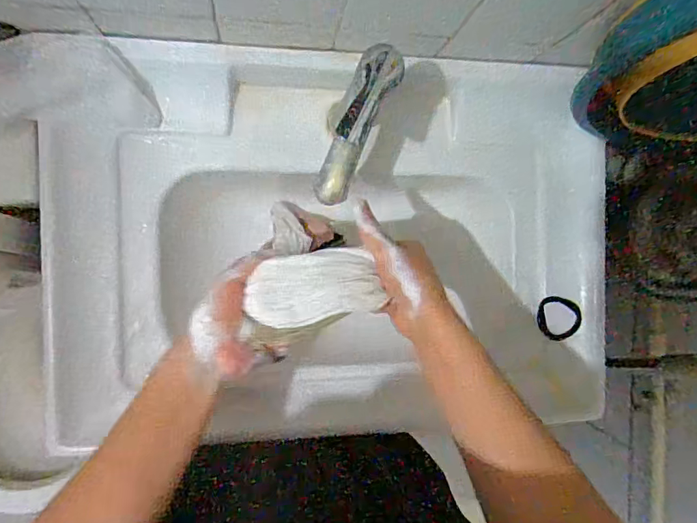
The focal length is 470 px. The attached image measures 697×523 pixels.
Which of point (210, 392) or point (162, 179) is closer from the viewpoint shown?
point (210, 392)

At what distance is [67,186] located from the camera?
459mm

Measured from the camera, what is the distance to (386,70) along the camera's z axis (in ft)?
1.218

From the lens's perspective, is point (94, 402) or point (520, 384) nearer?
point (94, 402)

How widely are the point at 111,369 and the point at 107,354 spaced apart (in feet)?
0.051

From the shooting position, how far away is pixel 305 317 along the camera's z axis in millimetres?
393

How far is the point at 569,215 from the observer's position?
0.534m

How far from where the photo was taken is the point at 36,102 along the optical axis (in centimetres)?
43.6

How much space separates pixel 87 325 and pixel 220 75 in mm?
284

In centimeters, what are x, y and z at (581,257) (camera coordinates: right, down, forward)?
(26.6, -0.4, 54.0)

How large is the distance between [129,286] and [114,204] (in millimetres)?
85

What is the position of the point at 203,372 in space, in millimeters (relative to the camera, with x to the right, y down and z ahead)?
(-110, 85, 360)

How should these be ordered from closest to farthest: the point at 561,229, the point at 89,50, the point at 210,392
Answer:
the point at 210,392
the point at 89,50
the point at 561,229

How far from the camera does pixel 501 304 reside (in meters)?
0.581

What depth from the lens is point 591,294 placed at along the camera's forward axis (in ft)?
1.782

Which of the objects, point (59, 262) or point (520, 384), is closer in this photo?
point (59, 262)

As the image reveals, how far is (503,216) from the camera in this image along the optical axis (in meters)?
0.559

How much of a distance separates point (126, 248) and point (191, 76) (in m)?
0.187

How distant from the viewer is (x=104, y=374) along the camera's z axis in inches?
18.66

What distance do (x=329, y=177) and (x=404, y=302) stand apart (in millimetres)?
125

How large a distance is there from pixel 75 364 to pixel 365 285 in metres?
0.299

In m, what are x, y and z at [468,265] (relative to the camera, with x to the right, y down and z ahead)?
(0.153, 0.005, 0.602)

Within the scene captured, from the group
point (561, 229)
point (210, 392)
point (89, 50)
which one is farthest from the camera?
point (561, 229)
